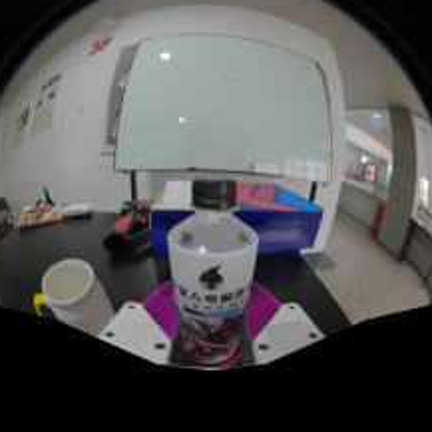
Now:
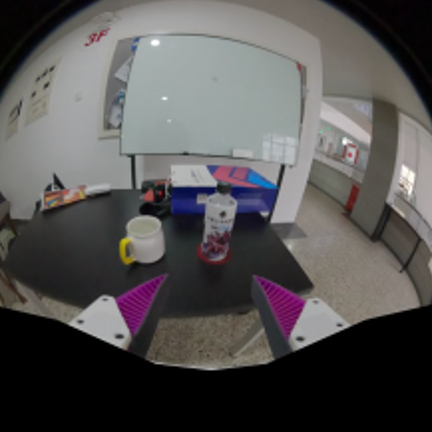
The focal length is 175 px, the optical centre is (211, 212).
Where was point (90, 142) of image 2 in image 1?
[93, 158]
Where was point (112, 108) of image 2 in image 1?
[114, 120]
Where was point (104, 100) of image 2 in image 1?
[107, 112]
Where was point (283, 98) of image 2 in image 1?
[308, 101]
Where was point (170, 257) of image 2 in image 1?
hidden
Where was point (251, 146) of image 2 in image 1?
[277, 159]
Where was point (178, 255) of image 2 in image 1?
hidden
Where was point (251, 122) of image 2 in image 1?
[275, 129]
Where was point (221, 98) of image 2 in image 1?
[236, 100]
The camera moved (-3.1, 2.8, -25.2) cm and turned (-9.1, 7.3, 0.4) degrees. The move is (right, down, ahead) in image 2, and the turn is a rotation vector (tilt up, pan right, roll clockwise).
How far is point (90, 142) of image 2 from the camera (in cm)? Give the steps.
In image 1: (93, 158)
Lens distortion: too large to triangulate
Depth: about 117.5 cm
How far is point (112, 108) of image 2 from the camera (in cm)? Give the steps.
In image 1: (114, 120)
Lens distortion: too large to triangulate
Depth: about 106.7 cm
